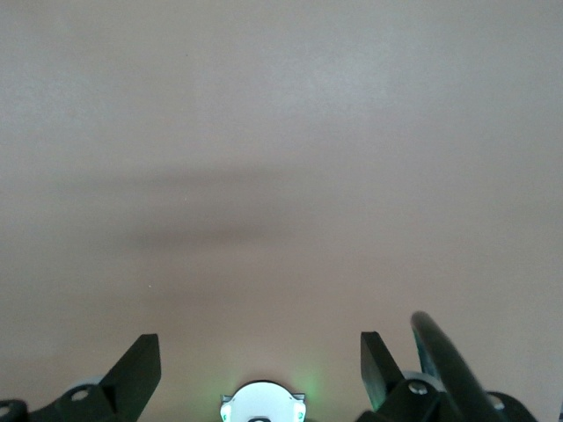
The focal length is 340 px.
distance camera to point (476,145)	58.5 cm
depth to point (250,272)	65.4 cm
camera range to point (335,209)	61.9 cm
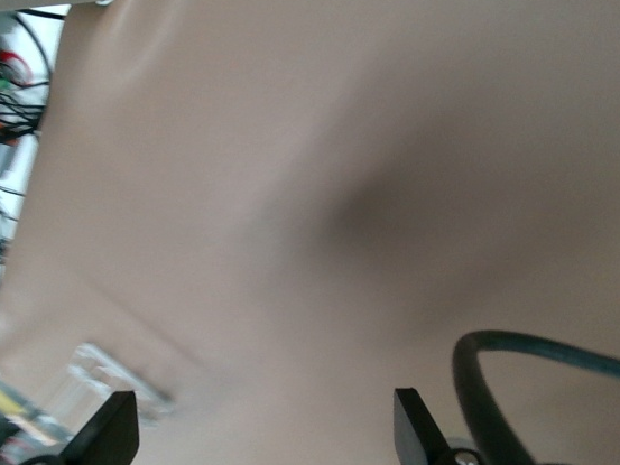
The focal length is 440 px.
distance camera to point (367,402)	67.1 cm
depth to point (436,26)	37.8 cm
camera range to point (371,318)	57.9 cm
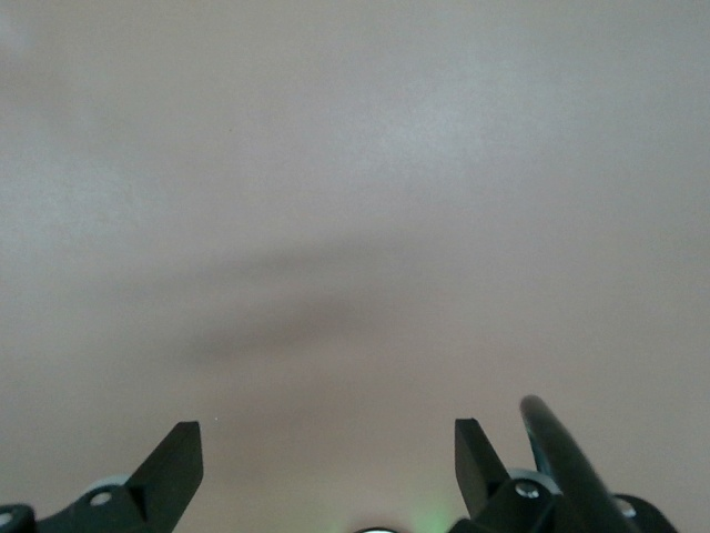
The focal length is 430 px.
distance camera to point (145,265)	61.4 cm
depth to point (112,36)	55.2 cm
camera range to point (84,366)	65.0 cm
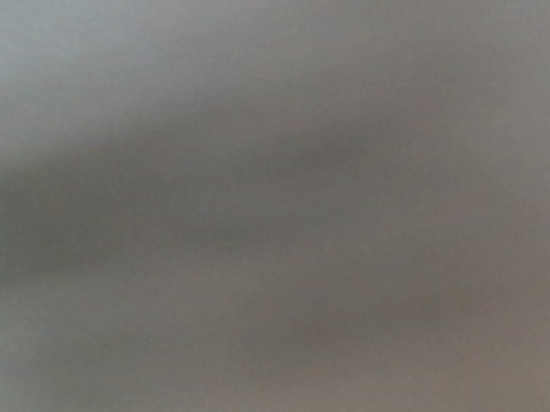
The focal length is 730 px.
distance camera to point (390,344)	54.1 cm
depth to point (333,46)	46.0 cm
camera range to point (292,288)	54.7 cm
